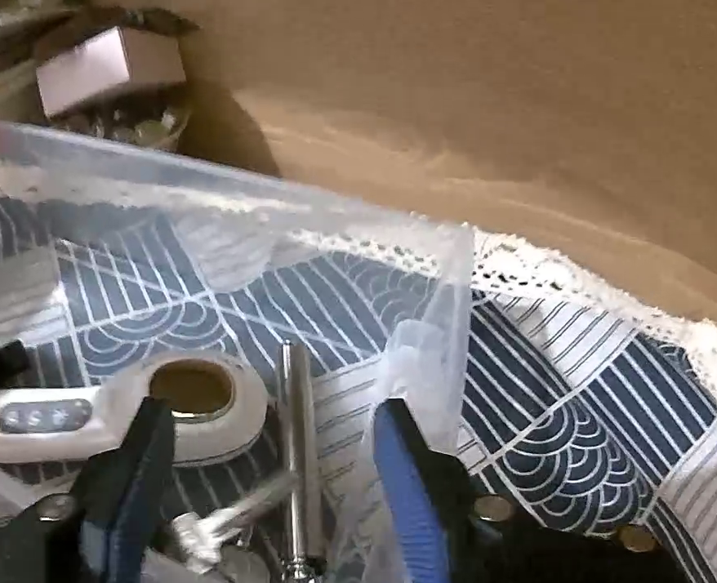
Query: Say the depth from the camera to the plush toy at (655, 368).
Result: Not in frame.
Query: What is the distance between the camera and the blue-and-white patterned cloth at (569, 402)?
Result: 24.5 centimetres.
